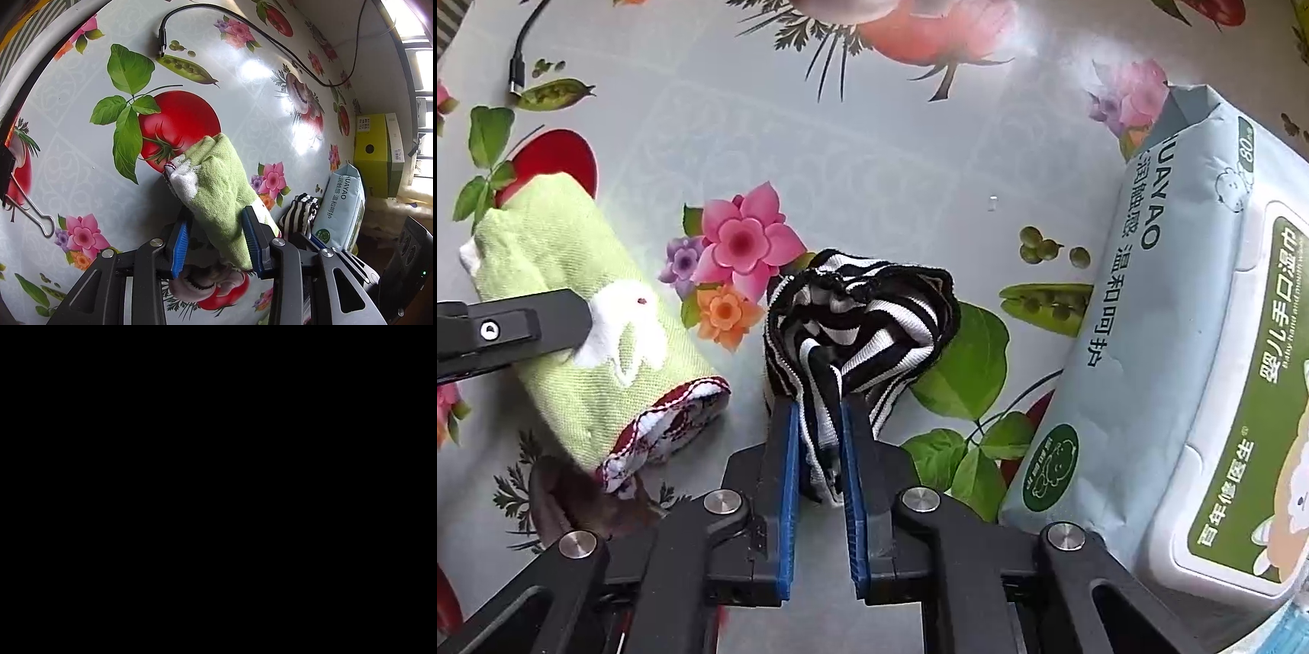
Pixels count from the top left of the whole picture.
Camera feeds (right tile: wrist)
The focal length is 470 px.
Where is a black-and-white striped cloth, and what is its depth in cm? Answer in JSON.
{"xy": [861, 319], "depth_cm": 11.9}
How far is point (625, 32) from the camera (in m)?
0.191
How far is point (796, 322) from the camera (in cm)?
12.2
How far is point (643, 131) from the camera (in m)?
0.178
